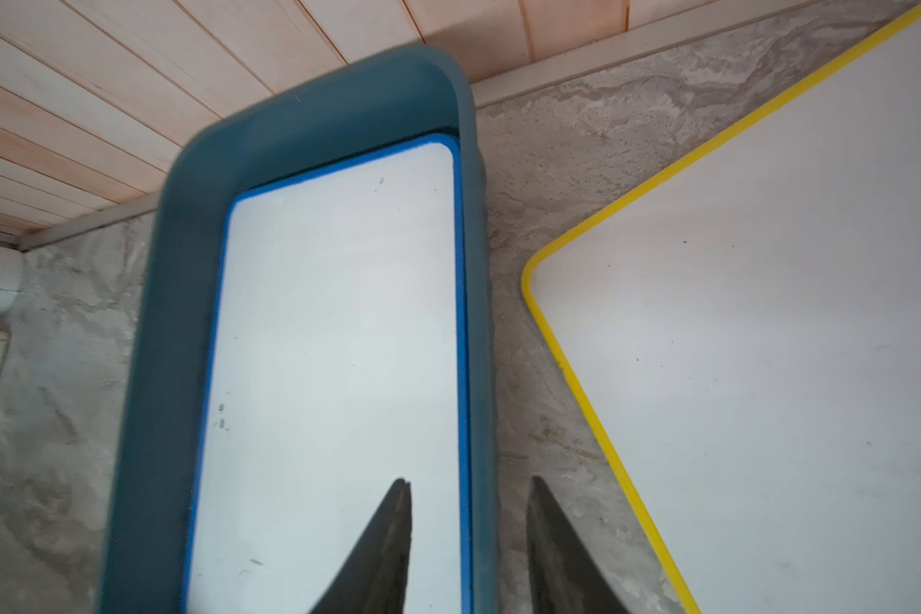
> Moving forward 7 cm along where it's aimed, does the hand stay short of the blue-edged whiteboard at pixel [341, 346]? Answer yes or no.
Yes
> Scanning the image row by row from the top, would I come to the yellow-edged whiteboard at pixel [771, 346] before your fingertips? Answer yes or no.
Yes.
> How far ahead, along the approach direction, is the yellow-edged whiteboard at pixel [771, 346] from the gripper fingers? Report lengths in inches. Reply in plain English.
Ignoring sideways offset, the yellow-edged whiteboard at pixel [771, 346] is ahead of the fingertips along the tool axis by 3.0 in.
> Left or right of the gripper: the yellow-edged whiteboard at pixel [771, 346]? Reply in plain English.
To reach the yellow-edged whiteboard at pixel [771, 346], the hand has to go right.
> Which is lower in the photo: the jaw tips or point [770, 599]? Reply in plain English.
In the photo, point [770, 599] appears lower than the jaw tips.
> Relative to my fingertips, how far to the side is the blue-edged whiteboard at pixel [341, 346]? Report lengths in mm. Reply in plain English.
Centering the tool tip on the blue-edged whiteboard at pixel [341, 346] calls for a sideways translation of 74 mm left.
